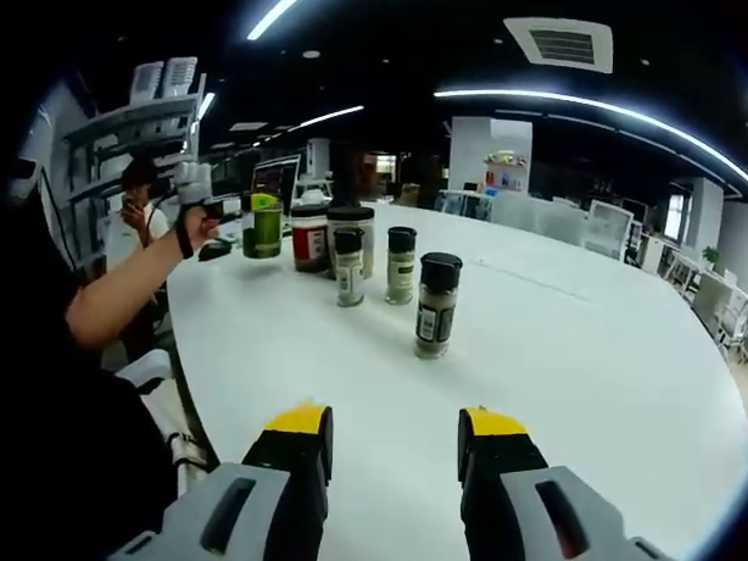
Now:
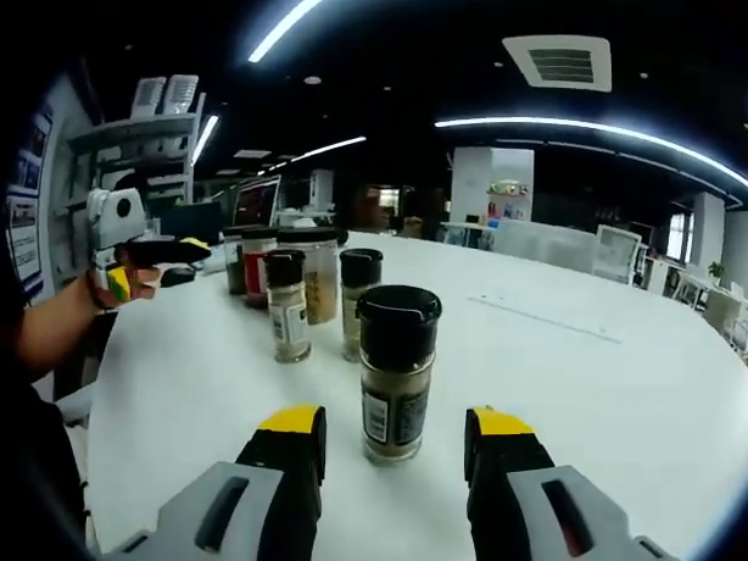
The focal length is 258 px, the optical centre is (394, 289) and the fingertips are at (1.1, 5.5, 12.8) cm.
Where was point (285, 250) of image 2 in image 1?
[348, 228]
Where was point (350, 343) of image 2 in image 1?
[393, 291]
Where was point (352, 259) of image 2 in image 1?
[395, 234]
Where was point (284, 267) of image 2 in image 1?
[349, 240]
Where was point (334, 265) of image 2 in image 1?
[371, 236]
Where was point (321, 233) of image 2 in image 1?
[362, 213]
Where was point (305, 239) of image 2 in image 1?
[350, 218]
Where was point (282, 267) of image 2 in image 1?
[347, 240]
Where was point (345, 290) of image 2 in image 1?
[390, 255]
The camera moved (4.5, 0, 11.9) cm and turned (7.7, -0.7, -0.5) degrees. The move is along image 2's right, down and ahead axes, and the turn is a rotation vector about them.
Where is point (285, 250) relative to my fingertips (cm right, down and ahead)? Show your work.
Same point in image 1: (348, 228)
Lens distortion: small
Corrected for the turn = (348, 228) rotated by (-7.7, 0.7, 0.5) degrees = (353, 263)
Shift in x = 353 - 285 = 68 px
Pixels from centre = 353 - 394 = -41 px
Depth = (focal length · move right - pixels from centre · move ahead) / shift = (258 · 4.5 - (-41) · 11.9) / 68 = (1161 - (-487.9)) / 68 = 1648.9 / 68 = 24.2 cm
Right of the camera ≈ -11.0 cm
Down from the camera ≈ -3.9 cm
Offset = (right, down, depth) - fingertips = (-11.0, -3.9, 24.2) - (1.1, 5.5, 12.8) = (-12.1, -9.4, 11.4) cm
If I closed now, would that point be between the fingertips? no
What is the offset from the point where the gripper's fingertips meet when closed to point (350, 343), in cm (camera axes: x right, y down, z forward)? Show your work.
Same point in image 1: (393, 291)
Lens distortion: small
Corrected for the turn = (393, 291) rotated by (-7.7, 0.7, 0.5) degrees = (396, 326)
Shift in x = 396 - 350 = 46 px
Pixels from centre = 396 - 394 = 2 px
Depth = (focal length · move right - pixels from centre · move ahead) / shift = (258 · 4.5 - 2 · 11.9) / 46 = (1161 - 23.8) / 46 = 1137.2 / 46 = 24.7 cm
Right of the camera ≈ -4.4 cm
Down from the camera ≈ 5.3 cm
Offset = (right, down, depth) - fingertips = (-4.4, 5.3, 24.7) - (1.1, 5.5, 12.8) = (-5.5, -0.2, 11.9) cm
If I closed now, would that point be between the fingertips? no
